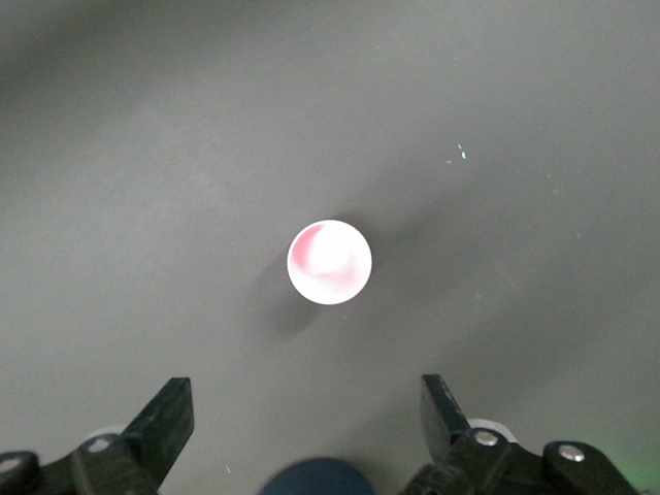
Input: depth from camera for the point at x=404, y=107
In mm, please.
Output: approx. 429 mm
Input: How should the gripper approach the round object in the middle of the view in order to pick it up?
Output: From above, closing gently on opposite sides.
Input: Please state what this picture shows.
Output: The picture shows a round, white, cup-like object with a pinkish interior on a plain grey surface, viewed from above between two black gripper fingers.
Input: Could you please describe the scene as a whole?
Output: A small, round, white object that resembles a cup, with a pink tint inside, rests near the centre of a grey surface marked by soft shadows and a few tiny specks. Two black gripper fingers with metal screws enter from the bottom corners, and a dark blue rounded shape is partly visible between them at the lower edge. A faint green glow appears in the lower right corner.
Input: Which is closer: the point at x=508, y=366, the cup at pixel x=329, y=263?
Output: the cup at pixel x=329, y=263
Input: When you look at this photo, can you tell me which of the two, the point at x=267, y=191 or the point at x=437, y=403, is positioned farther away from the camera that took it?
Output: the point at x=267, y=191
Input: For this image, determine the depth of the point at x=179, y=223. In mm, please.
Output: approx. 408 mm
